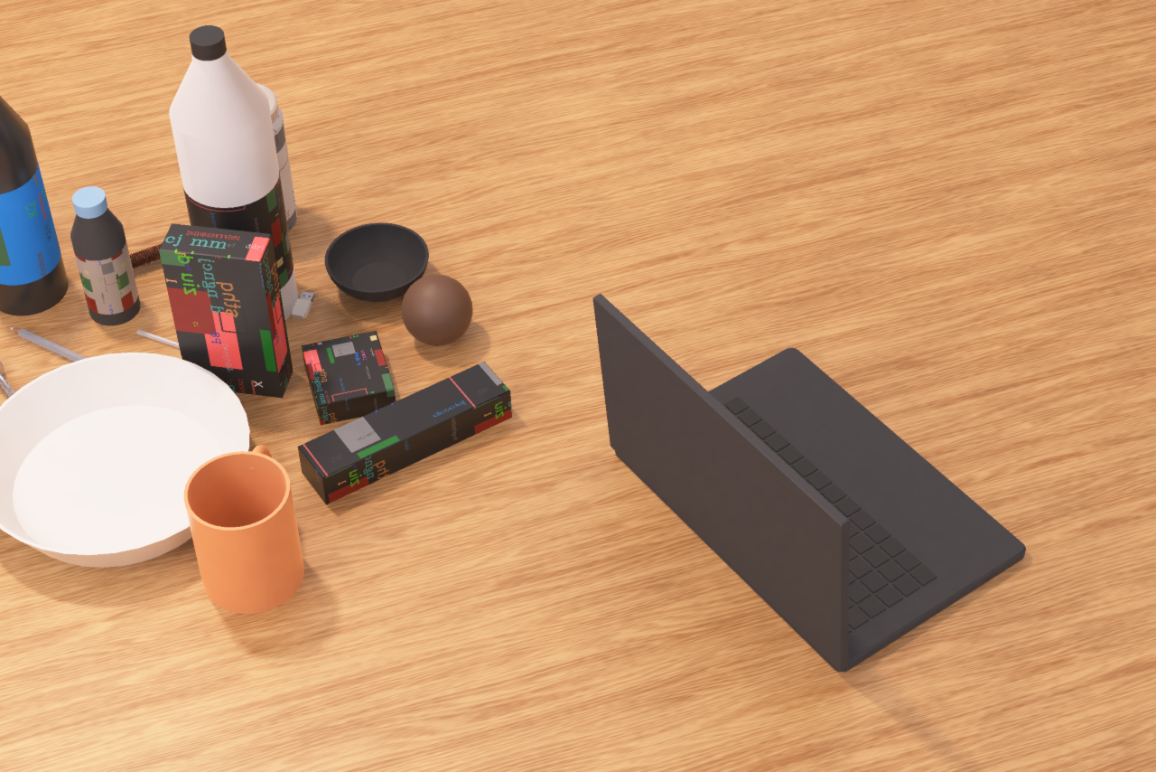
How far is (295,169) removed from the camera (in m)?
2.16

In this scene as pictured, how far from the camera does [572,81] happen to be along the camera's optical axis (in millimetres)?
2261

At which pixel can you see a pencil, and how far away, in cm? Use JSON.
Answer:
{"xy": [48, 344], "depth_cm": 197.5}

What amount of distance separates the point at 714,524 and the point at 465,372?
289mm

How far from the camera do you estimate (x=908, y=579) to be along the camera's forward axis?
175.4cm

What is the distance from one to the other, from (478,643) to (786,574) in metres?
0.26

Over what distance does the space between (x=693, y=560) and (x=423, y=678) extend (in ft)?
0.84

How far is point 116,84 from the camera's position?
2.27 metres

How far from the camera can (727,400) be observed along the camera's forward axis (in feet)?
6.25

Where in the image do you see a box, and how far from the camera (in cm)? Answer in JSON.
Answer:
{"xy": [348, 377], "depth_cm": 191.2}

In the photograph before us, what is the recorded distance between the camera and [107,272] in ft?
6.42

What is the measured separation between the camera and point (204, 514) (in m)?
1.76

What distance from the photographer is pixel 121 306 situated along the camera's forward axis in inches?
78.39

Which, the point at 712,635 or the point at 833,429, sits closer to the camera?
the point at 712,635

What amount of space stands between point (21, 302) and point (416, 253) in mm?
379

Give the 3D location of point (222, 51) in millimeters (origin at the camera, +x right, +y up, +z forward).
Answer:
(-305, 288, 1807)

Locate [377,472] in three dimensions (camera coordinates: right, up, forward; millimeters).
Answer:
(-177, -76, 1850)

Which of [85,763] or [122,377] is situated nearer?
[85,763]

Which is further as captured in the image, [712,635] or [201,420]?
[201,420]
